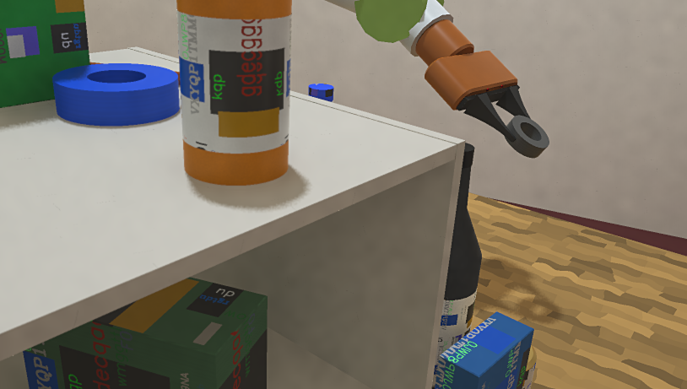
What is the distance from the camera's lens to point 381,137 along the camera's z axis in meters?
0.357

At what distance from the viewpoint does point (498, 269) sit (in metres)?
1.023

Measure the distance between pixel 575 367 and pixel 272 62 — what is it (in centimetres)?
68.0

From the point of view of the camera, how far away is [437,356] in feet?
2.235

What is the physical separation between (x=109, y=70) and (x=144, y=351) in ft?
0.541

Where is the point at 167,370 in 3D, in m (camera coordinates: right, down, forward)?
(-0.101, 0.101, 0.371)

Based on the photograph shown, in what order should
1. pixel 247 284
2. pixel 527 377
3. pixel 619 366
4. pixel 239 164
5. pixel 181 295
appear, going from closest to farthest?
1. pixel 239 164
2. pixel 181 295
3. pixel 247 284
4. pixel 527 377
5. pixel 619 366

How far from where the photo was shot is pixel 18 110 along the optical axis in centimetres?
36.3

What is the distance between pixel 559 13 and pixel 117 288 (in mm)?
2730

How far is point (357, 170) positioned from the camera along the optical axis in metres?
0.308

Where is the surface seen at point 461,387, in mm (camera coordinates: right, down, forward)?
(92, 151, 506)

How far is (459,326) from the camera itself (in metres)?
0.672

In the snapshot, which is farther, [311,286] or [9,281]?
[311,286]

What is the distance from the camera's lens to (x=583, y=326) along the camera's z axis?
35.07 inches

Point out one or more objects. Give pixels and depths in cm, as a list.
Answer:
- box [160, 348]: 36.6 cm

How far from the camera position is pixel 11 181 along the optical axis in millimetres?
274

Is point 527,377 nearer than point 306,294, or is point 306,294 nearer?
point 306,294

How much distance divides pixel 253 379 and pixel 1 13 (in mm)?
258
